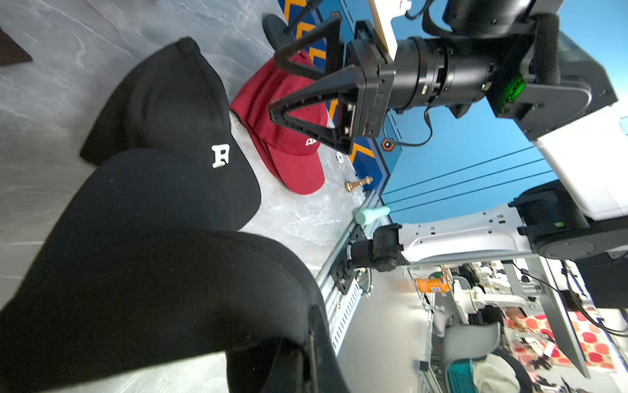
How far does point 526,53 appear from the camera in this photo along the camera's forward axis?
0.18 metres

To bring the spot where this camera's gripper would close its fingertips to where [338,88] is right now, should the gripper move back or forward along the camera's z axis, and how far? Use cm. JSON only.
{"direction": "forward", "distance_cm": 6.7}

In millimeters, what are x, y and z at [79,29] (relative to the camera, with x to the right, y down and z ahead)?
(-276, -185, 266)

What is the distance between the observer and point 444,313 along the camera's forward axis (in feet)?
3.70

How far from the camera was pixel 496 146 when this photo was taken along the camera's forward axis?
59.6 cm

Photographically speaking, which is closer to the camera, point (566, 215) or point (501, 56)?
point (501, 56)

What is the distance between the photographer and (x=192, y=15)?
0.40 m

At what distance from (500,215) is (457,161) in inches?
13.05

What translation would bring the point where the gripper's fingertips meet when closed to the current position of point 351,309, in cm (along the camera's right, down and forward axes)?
(10.5, 20.8, 42.6)

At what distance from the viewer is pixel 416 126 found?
2.211 feet

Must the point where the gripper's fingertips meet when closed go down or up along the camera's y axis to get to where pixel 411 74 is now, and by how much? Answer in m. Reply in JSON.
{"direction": "up", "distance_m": 0.150}

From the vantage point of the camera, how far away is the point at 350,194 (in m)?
0.67

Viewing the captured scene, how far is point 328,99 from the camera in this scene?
0.17 meters

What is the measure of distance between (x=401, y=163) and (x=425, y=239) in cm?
36.2

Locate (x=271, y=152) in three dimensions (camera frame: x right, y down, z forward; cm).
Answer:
(-6.8, -7.2, 41.8)

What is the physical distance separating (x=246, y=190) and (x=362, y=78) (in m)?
0.26

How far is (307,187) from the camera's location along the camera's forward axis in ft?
1.54

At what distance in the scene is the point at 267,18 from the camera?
0.55 metres

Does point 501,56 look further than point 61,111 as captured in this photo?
No

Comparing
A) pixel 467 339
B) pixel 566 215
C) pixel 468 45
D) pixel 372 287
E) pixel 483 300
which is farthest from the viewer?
pixel 483 300

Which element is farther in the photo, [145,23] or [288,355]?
[145,23]

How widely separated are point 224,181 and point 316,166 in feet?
0.73

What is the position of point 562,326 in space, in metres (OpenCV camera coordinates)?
(0.817, 0.399, 0.703)

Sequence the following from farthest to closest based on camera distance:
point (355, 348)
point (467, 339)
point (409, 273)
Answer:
point (467, 339)
point (409, 273)
point (355, 348)

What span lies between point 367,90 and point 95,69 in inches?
12.88

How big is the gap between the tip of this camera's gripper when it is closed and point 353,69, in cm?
15.9

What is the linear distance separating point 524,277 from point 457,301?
45.4 centimetres
